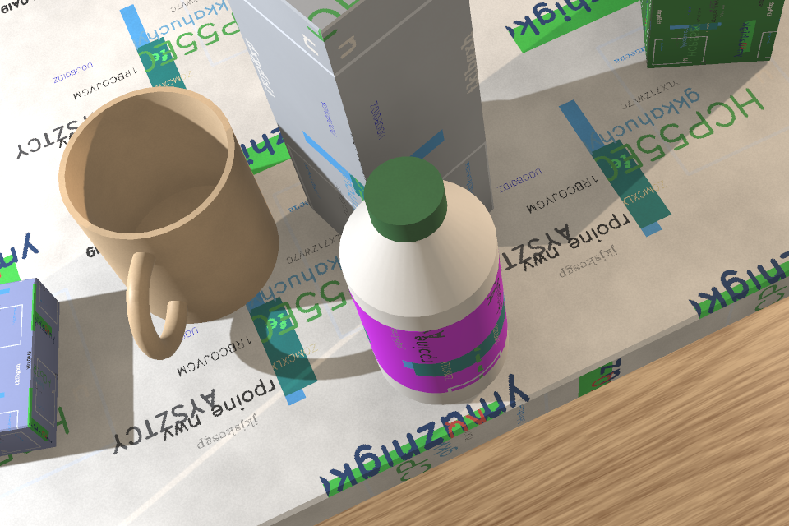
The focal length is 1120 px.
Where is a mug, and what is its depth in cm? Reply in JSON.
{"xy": [157, 185], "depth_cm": 57.8}
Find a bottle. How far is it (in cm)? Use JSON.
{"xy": [426, 283], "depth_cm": 42.8}
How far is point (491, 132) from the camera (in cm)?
58.6
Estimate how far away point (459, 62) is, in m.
0.451
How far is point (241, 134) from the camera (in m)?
0.608
